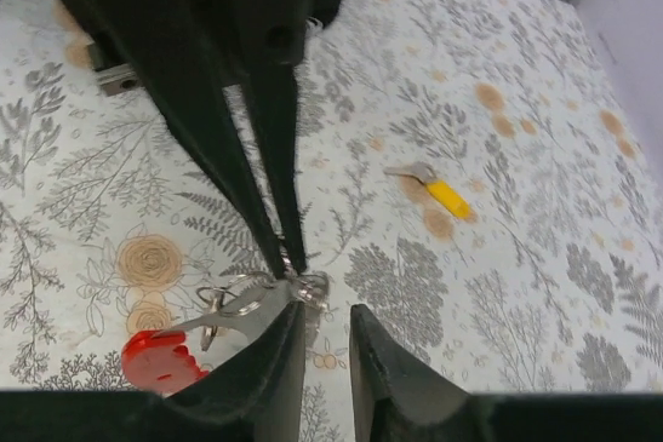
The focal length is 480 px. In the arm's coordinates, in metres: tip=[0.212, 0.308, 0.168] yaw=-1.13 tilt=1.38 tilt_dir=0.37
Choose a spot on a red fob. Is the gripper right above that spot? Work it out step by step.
Red fob: at (163, 360)
Where the gripper would land: (228, 408)
Error right in the picture ≈ -0.043 m
Error up in the picture ≈ 0.002 m
Picture right, in the arm's axes = (cos(yaw), sin(yaw)) = (cos(-1.13), sin(-1.13)) = (0.427, -0.904)
Picture up, in the arm's axes = (-sin(yaw), cos(yaw)) = (0.904, 0.427)
Move = error right * picture right + error up * picture up = -0.043 * (0.427, -0.904) + 0.002 * (0.904, 0.427) = (-0.017, 0.040) m
New position = tip + move = (0.212, 0.308) + (-0.017, 0.040) = (0.195, 0.348) m
Distance to move = sqrt((-0.017)^2 + 0.040^2) = 0.043 m
Lined up (within 0.02 m)? 0.043 >= 0.02, so no
